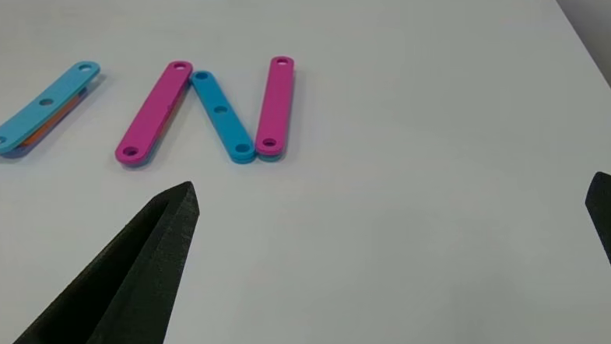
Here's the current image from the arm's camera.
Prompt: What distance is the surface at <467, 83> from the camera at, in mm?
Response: The surface at <467, 83> sits about 449 millimetres away.

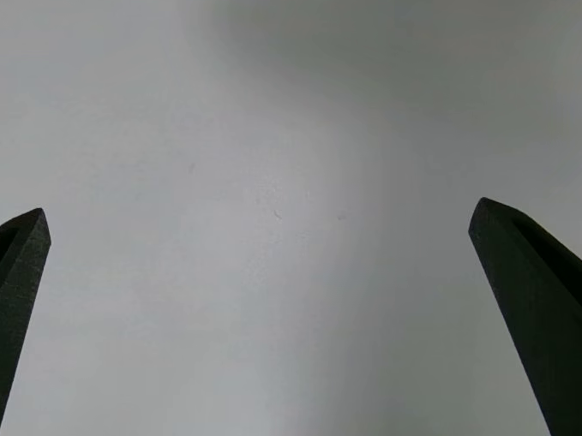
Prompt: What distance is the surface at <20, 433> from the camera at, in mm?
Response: The surface at <20, 433> sits about 302 millimetres away.

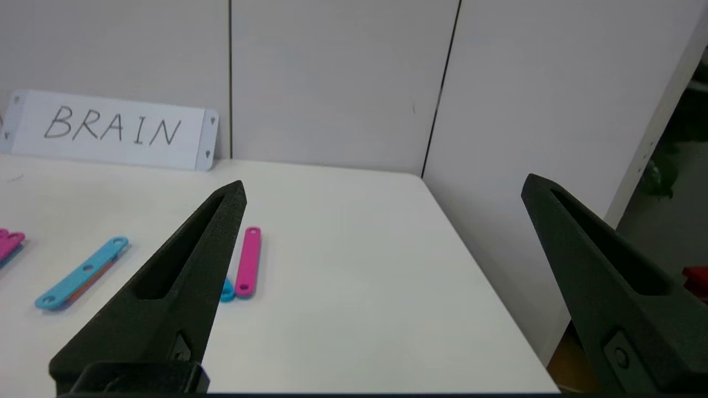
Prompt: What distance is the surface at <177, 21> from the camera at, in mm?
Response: The surface at <177, 21> sits about 603 millimetres away.

